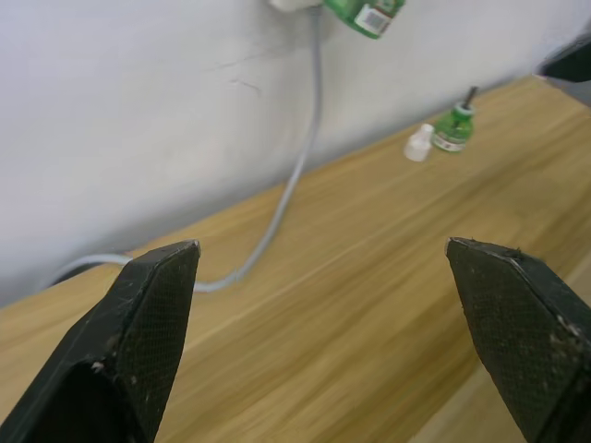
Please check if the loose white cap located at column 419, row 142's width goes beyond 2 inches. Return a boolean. False
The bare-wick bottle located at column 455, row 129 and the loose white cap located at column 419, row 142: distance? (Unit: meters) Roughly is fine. 0.05 meters
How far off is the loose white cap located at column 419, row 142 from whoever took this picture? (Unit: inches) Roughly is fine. 16 inches
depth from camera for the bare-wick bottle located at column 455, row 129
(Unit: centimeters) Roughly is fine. 42 centimeters
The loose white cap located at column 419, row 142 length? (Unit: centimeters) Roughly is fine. 4 centimeters
